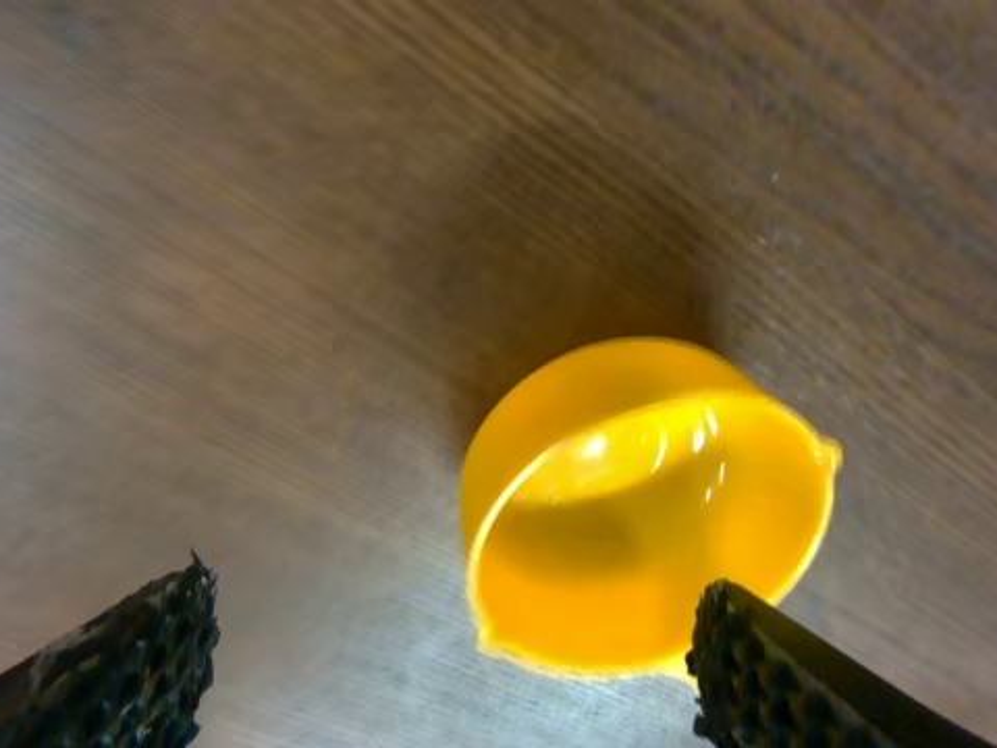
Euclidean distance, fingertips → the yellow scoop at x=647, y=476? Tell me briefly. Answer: 0.061 m.
